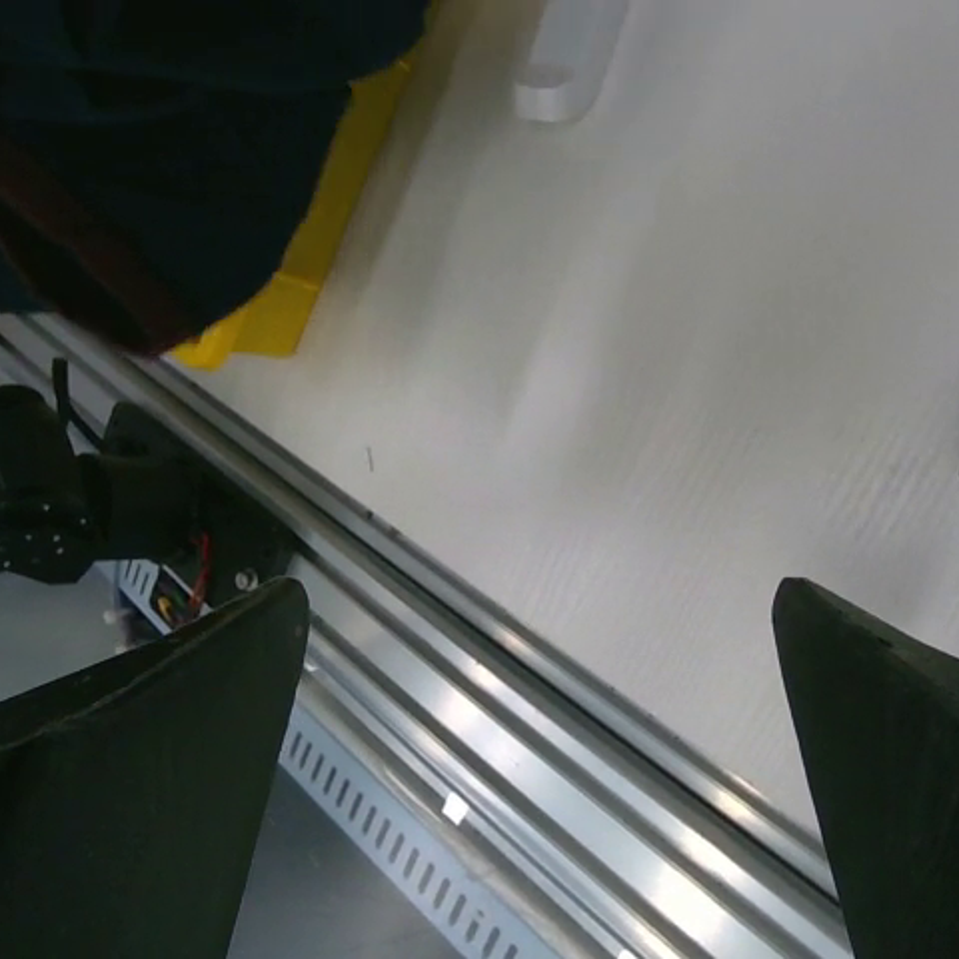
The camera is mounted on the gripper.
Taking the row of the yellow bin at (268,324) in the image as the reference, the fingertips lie below it.
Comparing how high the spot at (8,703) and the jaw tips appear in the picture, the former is lower.
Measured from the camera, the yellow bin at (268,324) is 42.7 centimetres away.
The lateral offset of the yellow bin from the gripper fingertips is 15.5 centimetres left.
